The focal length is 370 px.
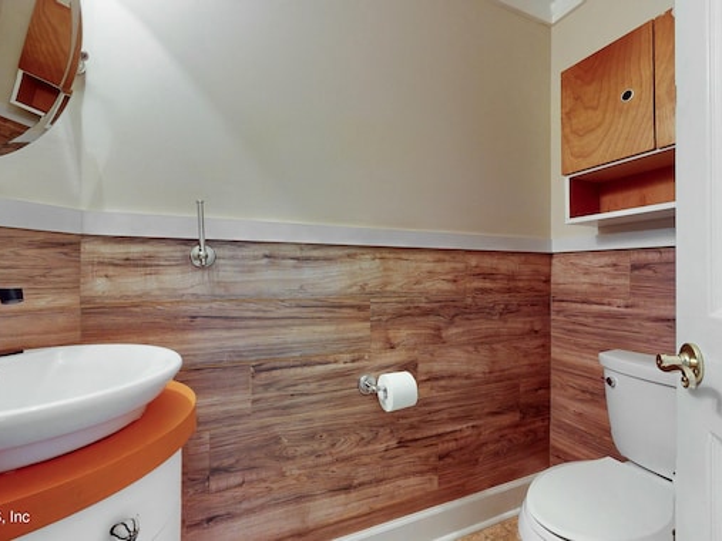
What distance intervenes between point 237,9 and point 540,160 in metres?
1.45

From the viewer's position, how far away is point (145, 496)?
1.94 feet

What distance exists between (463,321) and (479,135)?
814 mm

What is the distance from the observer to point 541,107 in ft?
5.99

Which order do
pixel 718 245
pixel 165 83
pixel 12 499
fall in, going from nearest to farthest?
pixel 12 499
pixel 718 245
pixel 165 83

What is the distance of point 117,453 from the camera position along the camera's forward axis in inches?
21.7

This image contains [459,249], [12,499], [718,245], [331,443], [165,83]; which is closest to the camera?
[12,499]

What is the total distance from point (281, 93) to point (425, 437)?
1.40m

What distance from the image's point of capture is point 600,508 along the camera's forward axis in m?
1.04

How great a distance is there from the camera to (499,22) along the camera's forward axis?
170 centimetres

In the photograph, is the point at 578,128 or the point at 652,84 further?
the point at 578,128

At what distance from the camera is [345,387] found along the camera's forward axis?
134cm

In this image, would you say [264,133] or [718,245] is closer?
[718,245]

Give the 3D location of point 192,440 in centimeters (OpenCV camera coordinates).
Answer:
(-51, 52, 111)

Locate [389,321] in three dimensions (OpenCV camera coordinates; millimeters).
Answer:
(107, 194, 1425)

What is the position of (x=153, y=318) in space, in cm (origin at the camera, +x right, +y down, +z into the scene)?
(-61, 14, 107)

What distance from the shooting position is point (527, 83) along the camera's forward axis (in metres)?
1.79

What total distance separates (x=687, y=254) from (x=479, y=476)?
136 cm

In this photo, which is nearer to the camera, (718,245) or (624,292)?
(718,245)

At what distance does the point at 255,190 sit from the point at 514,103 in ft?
4.23

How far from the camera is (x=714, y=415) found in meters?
0.56

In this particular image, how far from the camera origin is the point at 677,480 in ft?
2.14

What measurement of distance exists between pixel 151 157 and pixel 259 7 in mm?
628
